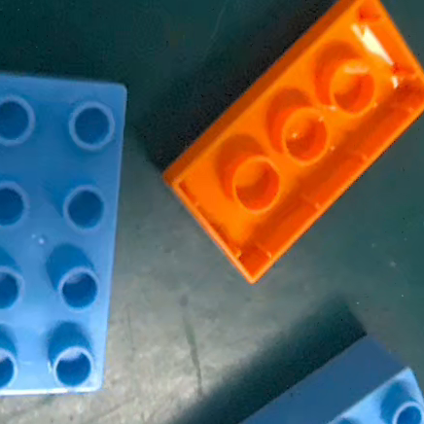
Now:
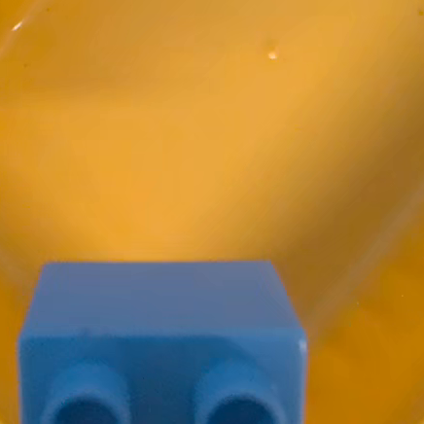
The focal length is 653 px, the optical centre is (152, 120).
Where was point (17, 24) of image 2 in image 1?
out of view
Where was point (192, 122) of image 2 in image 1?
out of view
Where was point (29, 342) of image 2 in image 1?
moved
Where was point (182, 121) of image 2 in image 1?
out of view
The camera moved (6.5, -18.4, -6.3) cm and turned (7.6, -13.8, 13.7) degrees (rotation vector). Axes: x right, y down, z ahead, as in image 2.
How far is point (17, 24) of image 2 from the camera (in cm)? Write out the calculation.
In image 1: out of view, so can't triangulate
Depth ~ 20.9 cm
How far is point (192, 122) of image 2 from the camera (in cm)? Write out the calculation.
In image 1: out of view, so can't triangulate
Depth ~ 21.4 cm
